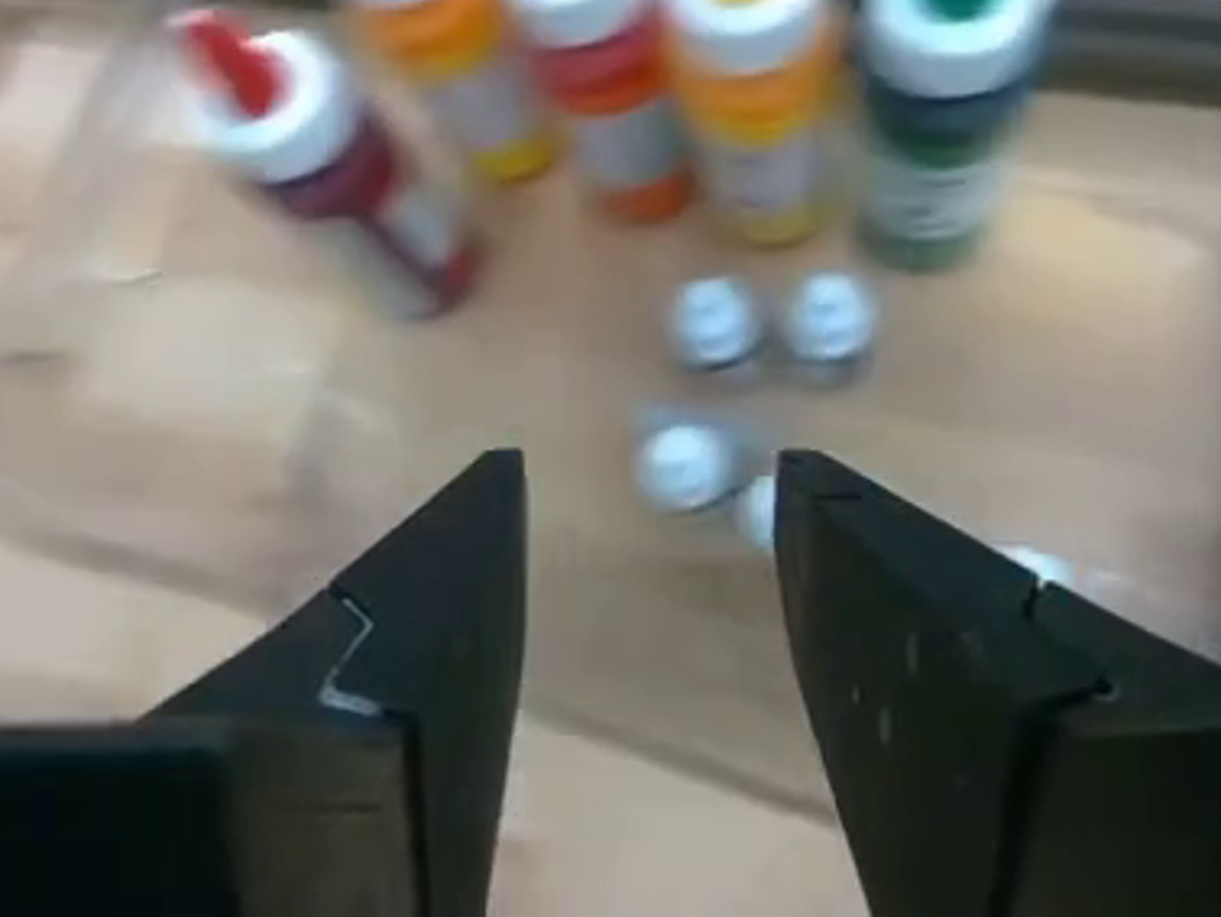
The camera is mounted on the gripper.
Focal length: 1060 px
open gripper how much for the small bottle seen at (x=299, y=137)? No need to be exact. 3 centimeters
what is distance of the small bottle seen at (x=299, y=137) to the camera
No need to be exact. 21 centimeters
